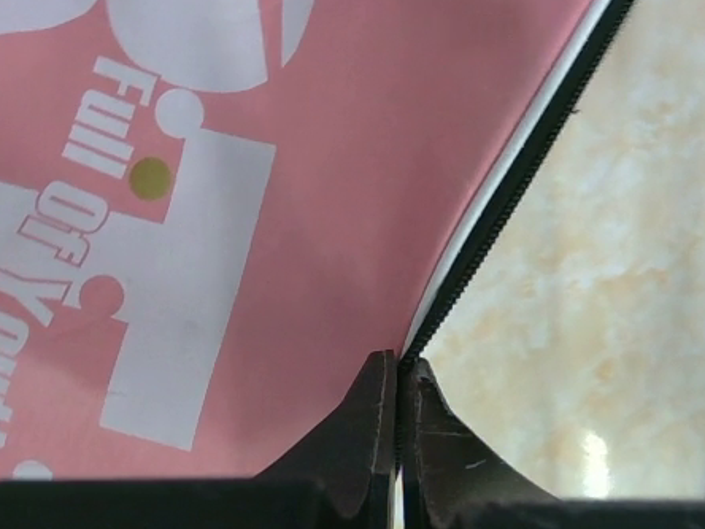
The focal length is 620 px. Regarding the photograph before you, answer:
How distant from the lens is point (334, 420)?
0.102 m

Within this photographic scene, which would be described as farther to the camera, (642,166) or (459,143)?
(642,166)

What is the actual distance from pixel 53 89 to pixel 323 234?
8.6 cm

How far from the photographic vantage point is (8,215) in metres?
0.180

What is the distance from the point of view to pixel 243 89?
175 mm

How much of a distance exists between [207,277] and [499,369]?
17.6cm

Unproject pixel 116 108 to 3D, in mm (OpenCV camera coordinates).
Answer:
(-65, -43, 177)

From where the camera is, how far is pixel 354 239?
0.523ft

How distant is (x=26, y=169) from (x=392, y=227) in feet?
0.342

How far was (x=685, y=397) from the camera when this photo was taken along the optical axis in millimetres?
364

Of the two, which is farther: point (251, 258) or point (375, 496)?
point (251, 258)

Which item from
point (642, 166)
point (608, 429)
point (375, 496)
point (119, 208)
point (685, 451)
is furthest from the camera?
point (685, 451)

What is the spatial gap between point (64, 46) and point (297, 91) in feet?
0.215

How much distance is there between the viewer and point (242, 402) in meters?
0.170

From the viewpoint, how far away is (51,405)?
0.594 ft

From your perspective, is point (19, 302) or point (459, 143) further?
point (19, 302)

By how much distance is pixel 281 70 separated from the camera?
0.172 m

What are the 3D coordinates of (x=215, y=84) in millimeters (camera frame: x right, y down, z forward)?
(-38, -50, 177)

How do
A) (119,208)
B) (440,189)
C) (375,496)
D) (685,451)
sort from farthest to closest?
(685,451), (119,208), (440,189), (375,496)

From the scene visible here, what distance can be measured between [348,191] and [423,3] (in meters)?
0.052

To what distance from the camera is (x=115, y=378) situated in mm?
180

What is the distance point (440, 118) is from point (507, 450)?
214mm

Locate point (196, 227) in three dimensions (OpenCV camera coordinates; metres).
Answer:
(-0.044, -0.010, 0.178)
